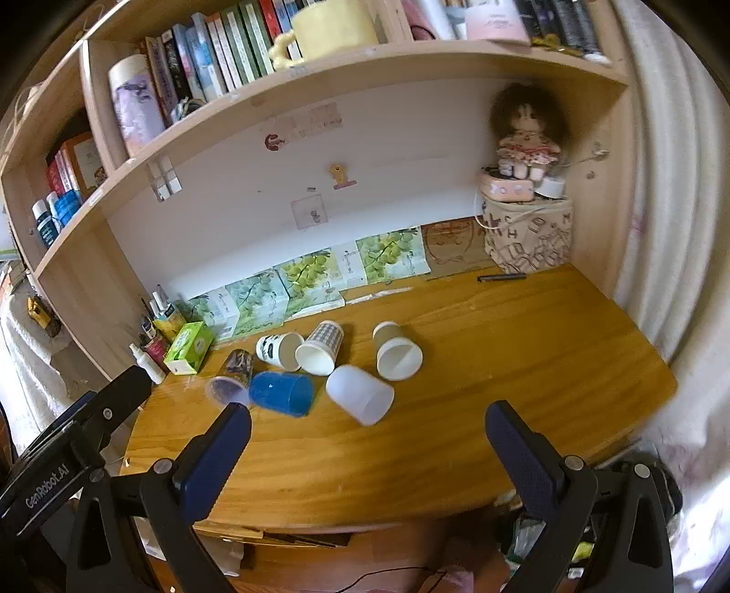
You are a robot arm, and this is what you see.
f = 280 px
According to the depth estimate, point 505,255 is 561 mm from the camera.
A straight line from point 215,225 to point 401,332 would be 497 mm long.
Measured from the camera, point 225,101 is 199 mm away.
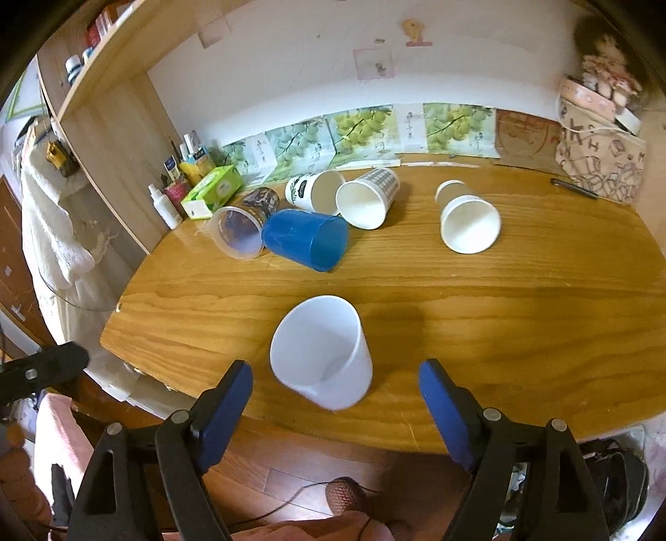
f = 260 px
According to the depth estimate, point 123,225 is 435 mm from the camera.
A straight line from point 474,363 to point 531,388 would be 64 mm long.
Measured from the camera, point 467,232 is 266 mm away.
